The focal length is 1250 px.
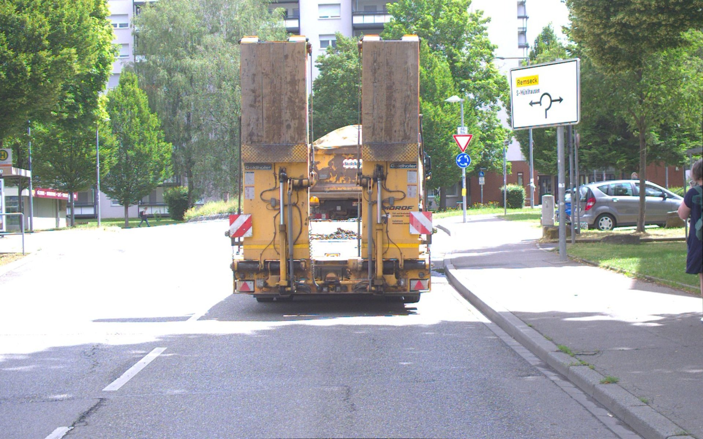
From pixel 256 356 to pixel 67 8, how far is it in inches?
1425

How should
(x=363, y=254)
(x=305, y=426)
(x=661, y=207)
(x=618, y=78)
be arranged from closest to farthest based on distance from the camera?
(x=305, y=426) → (x=363, y=254) → (x=618, y=78) → (x=661, y=207)

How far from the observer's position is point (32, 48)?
4472 cm

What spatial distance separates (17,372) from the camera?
11.1 meters

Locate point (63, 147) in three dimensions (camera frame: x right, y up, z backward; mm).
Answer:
(-14111, 3295, -61862)

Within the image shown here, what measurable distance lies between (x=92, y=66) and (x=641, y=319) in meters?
37.6

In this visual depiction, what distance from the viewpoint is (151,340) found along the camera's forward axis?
13.4 metres

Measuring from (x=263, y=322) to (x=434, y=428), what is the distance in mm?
7086

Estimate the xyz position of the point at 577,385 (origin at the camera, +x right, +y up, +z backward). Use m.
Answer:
(1.87, -1.38, -10.26)

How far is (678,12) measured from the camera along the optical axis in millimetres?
26433

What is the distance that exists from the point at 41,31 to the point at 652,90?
73.4 feet

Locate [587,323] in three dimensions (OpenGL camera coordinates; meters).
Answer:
(2.60, -1.18, -13.67)

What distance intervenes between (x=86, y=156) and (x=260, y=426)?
54.8 metres

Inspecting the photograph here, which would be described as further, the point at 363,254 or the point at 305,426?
the point at 363,254

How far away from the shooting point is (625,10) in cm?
2788

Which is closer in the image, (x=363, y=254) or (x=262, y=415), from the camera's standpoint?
(x=262, y=415)

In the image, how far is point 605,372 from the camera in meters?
10.1

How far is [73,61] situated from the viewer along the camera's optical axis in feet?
152

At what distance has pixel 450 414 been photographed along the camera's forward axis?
8.85m

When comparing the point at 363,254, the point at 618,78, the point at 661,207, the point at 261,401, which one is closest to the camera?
the point at 261,401

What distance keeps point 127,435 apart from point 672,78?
28605 mm

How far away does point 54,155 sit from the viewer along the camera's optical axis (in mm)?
62191

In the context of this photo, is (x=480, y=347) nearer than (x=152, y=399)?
No
